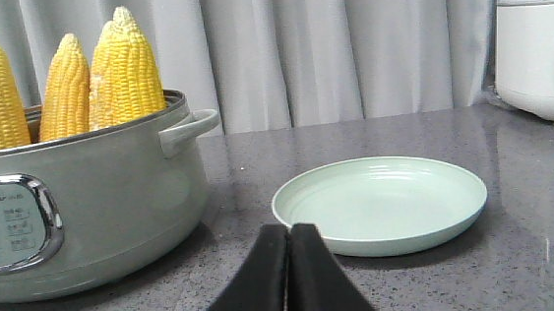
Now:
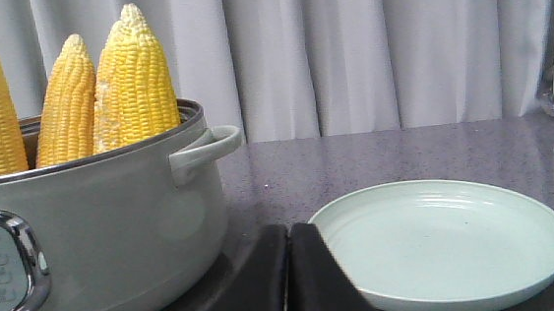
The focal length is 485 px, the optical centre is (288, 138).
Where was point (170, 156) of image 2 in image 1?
[159, 133]
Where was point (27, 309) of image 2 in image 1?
[43, 256]
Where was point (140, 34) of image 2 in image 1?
[130, 33]
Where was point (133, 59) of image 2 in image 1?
[125, 54]
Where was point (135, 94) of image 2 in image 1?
[127, 84]
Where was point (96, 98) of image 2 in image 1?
[91, 89]
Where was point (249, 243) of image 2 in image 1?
[227, 213]
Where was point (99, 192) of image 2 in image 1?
[103, 160]
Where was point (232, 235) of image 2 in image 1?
[212, 208]
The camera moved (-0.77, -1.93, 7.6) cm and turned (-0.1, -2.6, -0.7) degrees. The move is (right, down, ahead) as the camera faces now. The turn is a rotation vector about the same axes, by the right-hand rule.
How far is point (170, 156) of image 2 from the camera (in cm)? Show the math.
In image 1: (159, 133)
Lens distortion: small
Corrected for the turn = (159, 133) rotated by (0.1, 2.6, 0.7) degrees = (182, 131)
Parallax in y = 131 - 156 = -25 px
Pixels from centre = 131 - 138 = -7 px
Depth = (focal length * move down - pixels from centre * move ahead) / parallax = (485 * (-1.93) - (-7) * 7.6) / (-25) = (-936.05 - (-53.2)) / (-25) = -882.85 / (-25) = 35.3 cm
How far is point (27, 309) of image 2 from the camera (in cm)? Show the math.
In image 1: (43, 256)
Lens distortion: small
Corrected for the turn = (43, 256) rotated by (0.1, 2.6, 0.7) degrees = (69, 250)
Parallax in y = 250 - 309 = -59 px
Pixels from centre = 250 - 138 = 112 px
Depth = (focal length * move down - pixels from centre * move ahead) / parallax = (485 * (-1.93) - 112 * 7.6) / (-59) = (-936.05 - 851.2) / (-59) = -1787.25 / (-59) = 30.3 cm
